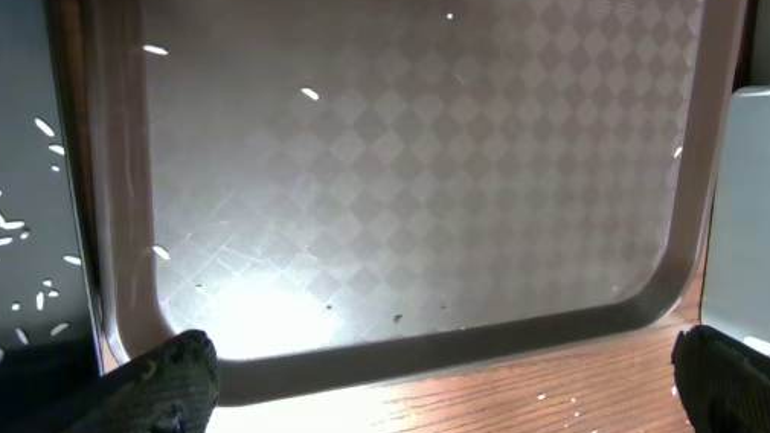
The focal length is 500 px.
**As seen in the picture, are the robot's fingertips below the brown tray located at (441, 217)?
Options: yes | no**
yes

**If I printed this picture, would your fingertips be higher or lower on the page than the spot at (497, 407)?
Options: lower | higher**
higher

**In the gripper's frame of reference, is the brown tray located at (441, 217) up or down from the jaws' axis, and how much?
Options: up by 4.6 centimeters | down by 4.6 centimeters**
down by 4.6 centimeters

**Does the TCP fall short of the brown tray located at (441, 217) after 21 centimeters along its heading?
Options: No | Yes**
No

